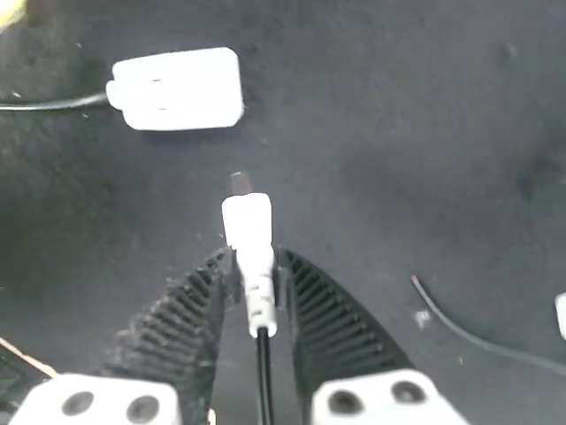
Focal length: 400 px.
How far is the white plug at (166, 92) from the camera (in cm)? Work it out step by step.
Physical span ≈ 5.9 cm
Edges: (109, 99), (240, 85)
Apparent span = √((240 − 109)² + (99 − 85)²) = 132 px
Distance from the camera = focal length × physical span / apparent span = 400 × 5.9 / 132 = 17.9 cm
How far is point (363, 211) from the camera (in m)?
0.21
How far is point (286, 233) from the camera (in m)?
0.22
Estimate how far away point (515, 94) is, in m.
0.18
